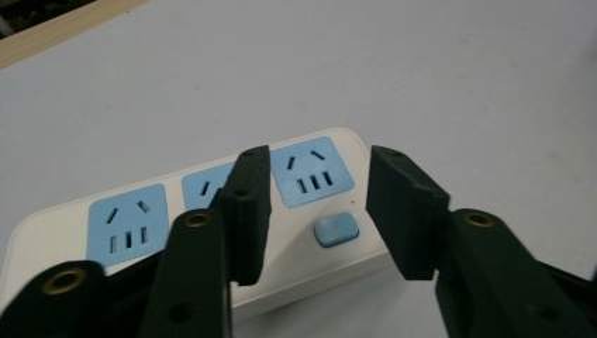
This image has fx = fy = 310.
(1) Which has more distance from the camera: the white power strip near <193, 193> or the spot at pixel <420, 244>? Answer in a sentence.
Solution: Checking the spot at pixel <420, 244> against the white power strip near <193, 193>, the farther from the camera turns out to be the white power strip near <193, 193>.
(2) Which has more distance from the camera: the spot at pixel <210, 57> or the spot at pixel <289, 242>? Answer in a sentence.
Solution: Checking the spot at pixel <289, 242> against the spot at pixel <210, 57>, the farther from the camera turns out to be the spot at pixel <210, 57>.
(3) Which has more distance from the camera: the spot at pixel <252, 226> or the spot at pixel <356, 83>? Answer in a sentence.
Solution: Checking the spot at pixel <356, 83> against the spot at pixel <252, 226>, the farther from the camera turns out to be the spot at pixel <356, 83>.
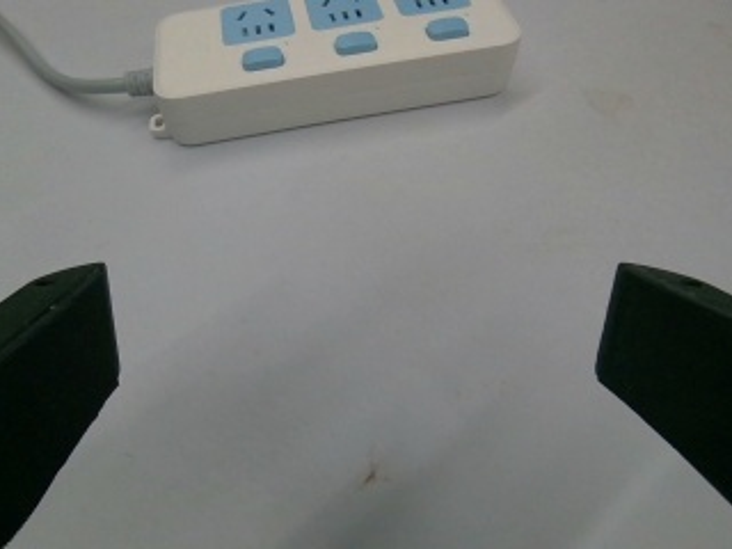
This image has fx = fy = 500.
(4) Which has more distance from the camera: the spot at pixel <424, 378> or the power strip near <335, 60>? Answer in a sentence.
Solution: Checking the power strip near <335, 60> against the spot at pixel <424, 378>, the farther from the camera turns out to be the power strip near <335, 60>.
(5) Which has more distance from the camera: the spot at pixel <401, 234> or the table near <316, 344>? Answer in a sentence.
Solution: Checking the table near <316, 344> against the spot at pixel <401, 234>, the farther from the camera turns out to be the spot at pixel <401, 234>.
(6) Which has more distance from the camera: the spot at pixel <460, 330> or the spot at pixel <211, 223>? Answer in a sentence.
Solution: Checking the spot at pixel <211, 223> against the spot at pixel <460, 330>, the farther from the camera turns out to be the spot at pixel <211, 223>.
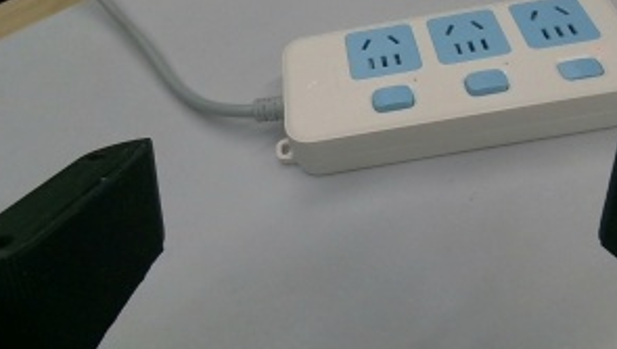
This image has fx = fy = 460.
(7) Which has more distance from the camera: the spot at pixel <494, 28> or the spot at pixel <580, 256>? Answer in a sentence.
Solution: Checking the spot at pixel <580, 256> against the spot at pixel <494, 28>, the farther from the camera turns out to be the spot at pixel <494, 28>.
(8) Which has more distance from the camera: the spot at pixel <262, 15> or the strip near <469, 80>? Answer in a sentence.
Solution: Checking the strip near <469, 80> against the spot at pixel <262, 15>, the farther from the camera turns out to be the spot at pixel <262, 15>.
